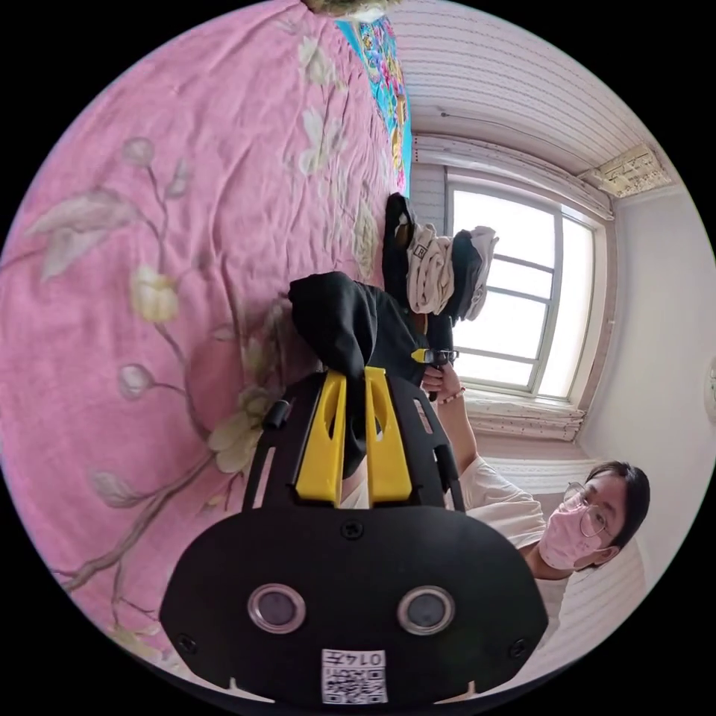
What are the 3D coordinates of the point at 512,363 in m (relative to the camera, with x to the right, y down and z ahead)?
(1.817, -0.019, 2.177)

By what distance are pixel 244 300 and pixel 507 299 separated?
2.598 m

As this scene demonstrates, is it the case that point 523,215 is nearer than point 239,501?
No

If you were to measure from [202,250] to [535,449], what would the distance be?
9.976ft

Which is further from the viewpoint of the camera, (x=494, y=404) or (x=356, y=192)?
(x=494, y=404)

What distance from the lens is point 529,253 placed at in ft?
5.557

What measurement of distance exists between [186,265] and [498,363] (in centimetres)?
276.7

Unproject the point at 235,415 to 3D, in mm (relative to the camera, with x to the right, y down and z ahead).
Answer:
(-100, 39, 147)

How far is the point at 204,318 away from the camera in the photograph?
0.366 ft

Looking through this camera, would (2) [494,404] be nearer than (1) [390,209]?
No

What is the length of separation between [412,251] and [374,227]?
237 mm

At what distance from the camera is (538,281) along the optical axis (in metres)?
1.772

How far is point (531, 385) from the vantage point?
214.8 cm

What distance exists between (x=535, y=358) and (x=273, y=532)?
2.940 meters

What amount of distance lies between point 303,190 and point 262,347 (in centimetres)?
18.7

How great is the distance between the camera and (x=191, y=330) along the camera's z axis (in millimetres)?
102

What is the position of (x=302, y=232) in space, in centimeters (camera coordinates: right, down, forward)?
(-7.0, -15.5, 21.3)

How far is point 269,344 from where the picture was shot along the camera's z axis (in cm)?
18.3

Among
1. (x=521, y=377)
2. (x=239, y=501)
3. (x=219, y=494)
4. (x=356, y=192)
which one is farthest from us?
(x=521, y=377)

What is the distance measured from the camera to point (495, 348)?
2.197m

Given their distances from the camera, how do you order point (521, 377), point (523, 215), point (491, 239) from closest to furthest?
point (491, 239), point (523, 215), point (521, 377)

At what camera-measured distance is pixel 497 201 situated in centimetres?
157.6

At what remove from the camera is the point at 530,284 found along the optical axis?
1819mm
